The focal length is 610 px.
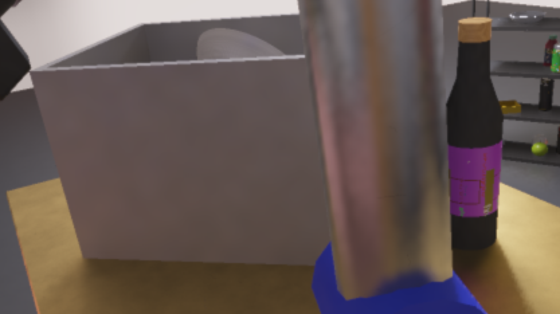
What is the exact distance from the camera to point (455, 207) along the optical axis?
621mm

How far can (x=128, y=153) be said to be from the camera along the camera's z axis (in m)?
0.64

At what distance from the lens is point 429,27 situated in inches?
10.88

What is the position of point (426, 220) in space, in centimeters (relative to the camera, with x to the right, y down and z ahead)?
(7.5, 3.3, 30.8)

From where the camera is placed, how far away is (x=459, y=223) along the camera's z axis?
62.4cm

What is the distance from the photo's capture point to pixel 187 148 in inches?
24.36

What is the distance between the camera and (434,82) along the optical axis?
288mm

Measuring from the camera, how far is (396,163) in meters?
0.29

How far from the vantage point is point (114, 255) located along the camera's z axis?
0.69 m

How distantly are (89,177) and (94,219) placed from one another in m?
0.05

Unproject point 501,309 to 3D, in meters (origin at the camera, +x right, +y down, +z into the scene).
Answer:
(0.200, 0.137, 0.534)

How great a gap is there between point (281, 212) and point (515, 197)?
305 mm

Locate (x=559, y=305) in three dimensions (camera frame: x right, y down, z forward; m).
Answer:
(0.250, 0.133, 0.530)

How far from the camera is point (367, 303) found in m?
0.32
